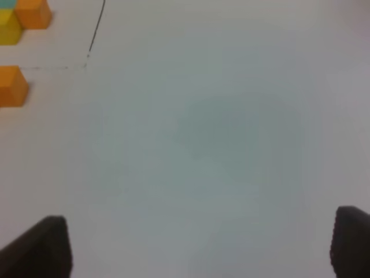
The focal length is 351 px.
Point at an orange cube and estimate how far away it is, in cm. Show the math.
Location: (11, 86)
Endpoints: (14, 65), (14, 106)
Span in the image = 106 − 65 = 41 px
Actual span ≈ 4.6 cm
Depth = focal length × actual span / span in the image = 351 × 4.6 / 41 = 39.4 cm
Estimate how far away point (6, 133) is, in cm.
37.3
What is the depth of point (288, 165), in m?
0.351
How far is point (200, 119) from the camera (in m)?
0.387
